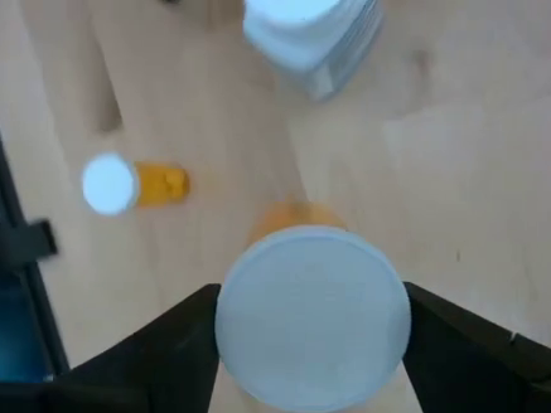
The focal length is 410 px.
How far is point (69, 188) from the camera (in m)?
0.253
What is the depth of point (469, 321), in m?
0.080
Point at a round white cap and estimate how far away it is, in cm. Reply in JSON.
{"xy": [312, 330], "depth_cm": 8.7}
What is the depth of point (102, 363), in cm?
6.4
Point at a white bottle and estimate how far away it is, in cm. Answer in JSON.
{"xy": [312, 37], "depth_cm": 13.6}
